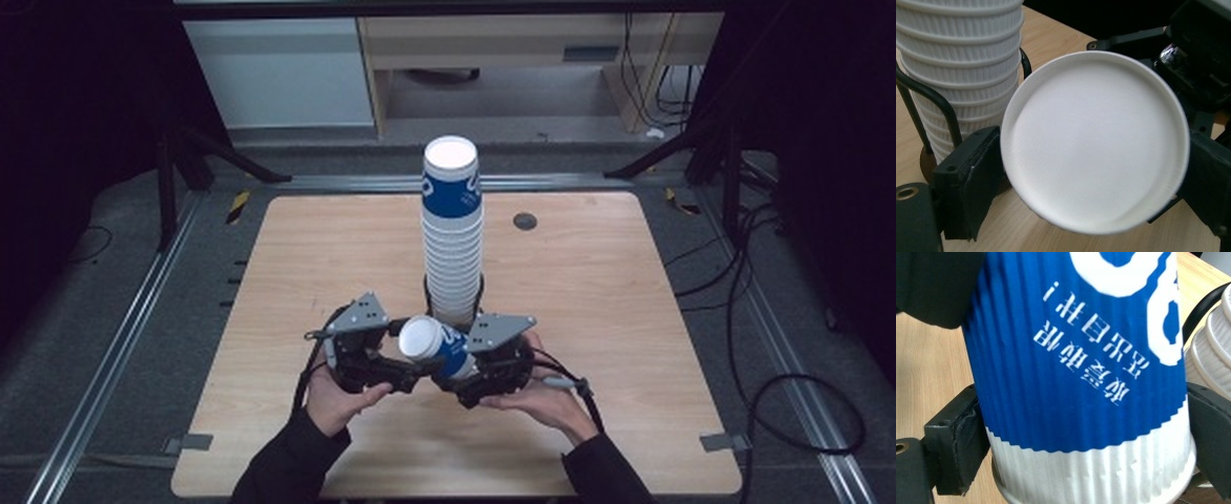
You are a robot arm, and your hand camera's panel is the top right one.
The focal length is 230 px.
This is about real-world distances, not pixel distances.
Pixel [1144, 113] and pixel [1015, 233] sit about 18 cm from each other.
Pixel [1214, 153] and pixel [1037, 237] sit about 18 cm from each other.
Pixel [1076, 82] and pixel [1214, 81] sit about 10 cm from each other.
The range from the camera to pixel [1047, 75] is 8 cm.
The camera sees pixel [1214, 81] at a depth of 13 cm.
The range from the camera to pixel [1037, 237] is 21 cm.
